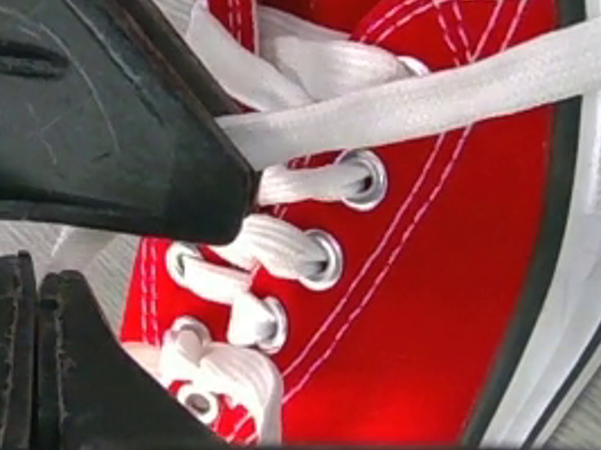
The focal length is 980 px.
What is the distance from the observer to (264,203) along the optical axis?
6.90 inches

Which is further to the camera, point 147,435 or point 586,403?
point 586,403

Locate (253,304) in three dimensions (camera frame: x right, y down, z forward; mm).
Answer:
(-9, 14, 177)

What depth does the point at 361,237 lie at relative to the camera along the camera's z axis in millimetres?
163

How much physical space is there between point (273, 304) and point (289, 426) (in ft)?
0.072

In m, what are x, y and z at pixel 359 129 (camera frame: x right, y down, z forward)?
(0.007, -0.014, 0.143)

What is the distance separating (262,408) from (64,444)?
0.097m

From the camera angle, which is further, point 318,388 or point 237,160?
point 318,388

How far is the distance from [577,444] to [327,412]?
0.050 metres

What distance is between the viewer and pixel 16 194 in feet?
0.457

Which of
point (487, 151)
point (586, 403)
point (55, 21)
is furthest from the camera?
point (586, 403)

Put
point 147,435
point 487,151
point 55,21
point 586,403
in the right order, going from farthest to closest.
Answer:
point 586,403 → point 487,151 → point 55,21 → point 147,435

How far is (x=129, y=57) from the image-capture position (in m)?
0.133

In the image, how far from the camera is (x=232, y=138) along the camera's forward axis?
146mm

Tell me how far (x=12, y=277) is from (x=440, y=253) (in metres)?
0.068

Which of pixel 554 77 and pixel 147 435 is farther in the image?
pixel 554 77

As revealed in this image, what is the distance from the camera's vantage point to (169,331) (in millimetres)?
194

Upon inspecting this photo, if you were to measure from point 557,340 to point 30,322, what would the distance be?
92 mm

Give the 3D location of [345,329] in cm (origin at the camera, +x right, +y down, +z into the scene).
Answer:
(0.6, 1.7, 16.7)

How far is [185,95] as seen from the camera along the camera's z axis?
13.8 cm

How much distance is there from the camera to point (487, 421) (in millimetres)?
176

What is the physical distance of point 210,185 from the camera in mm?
142

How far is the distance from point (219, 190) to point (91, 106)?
2.2 cm
